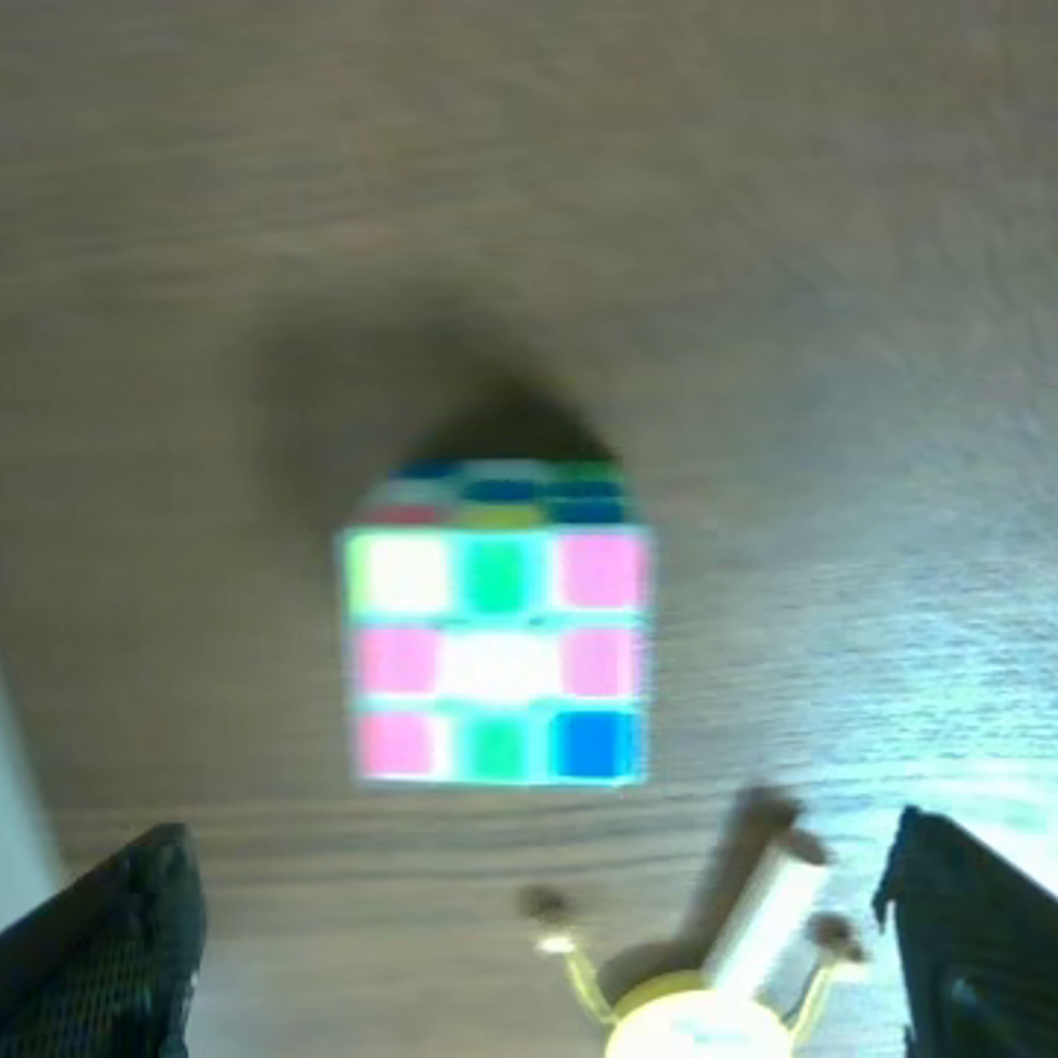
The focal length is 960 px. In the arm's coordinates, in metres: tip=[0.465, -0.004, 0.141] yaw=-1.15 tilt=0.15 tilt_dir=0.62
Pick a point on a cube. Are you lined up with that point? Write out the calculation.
Cube: at (492, 545)
Going straight down, the gripper lands at: (536, 574)
Error right in the image ≈ -0.008 m
Error up in the image ≈ 0.006 m
Image right, in the arm's axes = (cos(yaw), sin(yaw)) = (cos(-1.15), sin(-1.15)) = (0.408, -0.913)
Image up, in the arm's axes = (-sin(yaw), cos(yaw)) = (0.913, 0.408)
Move = error right * image right + error up * image up = -0.008 * (0.408, -0.913) + 0.006 * (0.913, 0.408) = (0.002, 0.010) m
Target = tip + move = (0.465, -0.004) + (0.002, 0.010) = (0.467, 0.006) m
Length of the move = sqrt(0.002^2 + 0.010^2) = 0.010 m
Lined up (within 0.02 m)? 0.010 < 0.02, so yes
